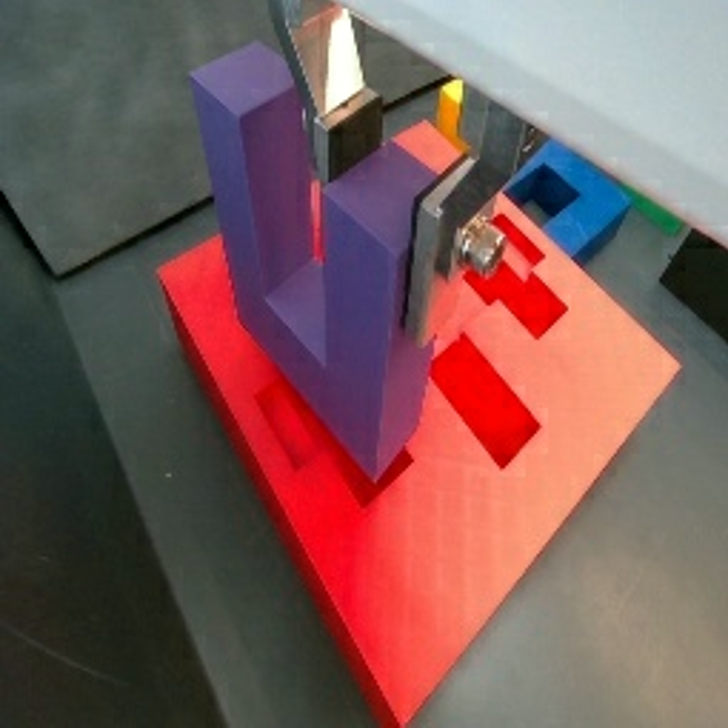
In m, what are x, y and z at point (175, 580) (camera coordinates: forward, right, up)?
(0.242, -0.104, -0.089)

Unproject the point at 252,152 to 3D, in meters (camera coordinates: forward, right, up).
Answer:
(0.162, -0.041, 0.058)

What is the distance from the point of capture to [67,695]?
0.463 feet

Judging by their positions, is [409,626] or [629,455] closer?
[409,626]

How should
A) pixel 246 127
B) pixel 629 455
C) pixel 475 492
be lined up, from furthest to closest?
pixel 629 455
pixel 475 492
pixel 246 127

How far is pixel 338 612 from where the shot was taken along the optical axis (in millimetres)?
194

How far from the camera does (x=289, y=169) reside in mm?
180

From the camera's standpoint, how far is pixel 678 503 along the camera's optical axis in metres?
0.29

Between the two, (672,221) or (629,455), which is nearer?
(629,455)

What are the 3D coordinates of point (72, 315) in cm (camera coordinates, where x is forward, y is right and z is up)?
(31.8, -21.1, 2.6)

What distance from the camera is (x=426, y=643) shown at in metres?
0.19

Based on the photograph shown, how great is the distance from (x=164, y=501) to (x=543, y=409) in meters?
0.22

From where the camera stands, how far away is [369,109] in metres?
0.14

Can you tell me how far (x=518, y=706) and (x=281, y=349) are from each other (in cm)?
18.2

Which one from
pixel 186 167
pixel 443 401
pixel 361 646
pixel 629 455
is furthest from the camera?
pixel 186 167

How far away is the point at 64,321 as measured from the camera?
0.31m

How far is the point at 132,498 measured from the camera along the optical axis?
10.19 inches

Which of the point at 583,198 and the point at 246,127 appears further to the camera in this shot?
the point at 583,198

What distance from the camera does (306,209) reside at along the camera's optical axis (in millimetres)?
198

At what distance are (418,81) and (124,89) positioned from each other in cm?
28.8

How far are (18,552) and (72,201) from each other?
24.2cm

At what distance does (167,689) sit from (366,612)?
0.09m

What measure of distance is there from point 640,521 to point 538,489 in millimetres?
106
